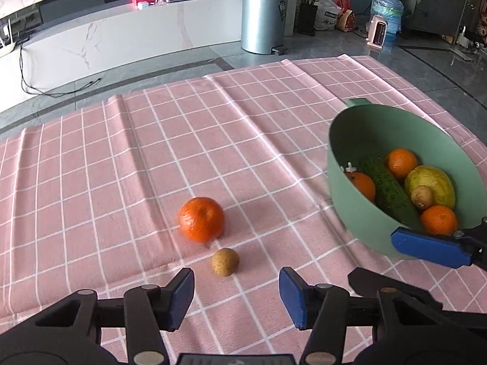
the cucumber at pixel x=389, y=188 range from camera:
11 inches
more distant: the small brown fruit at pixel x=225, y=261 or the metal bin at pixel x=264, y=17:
The metal bin
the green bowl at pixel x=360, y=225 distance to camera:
10 inches
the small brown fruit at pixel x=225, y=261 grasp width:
1 inch
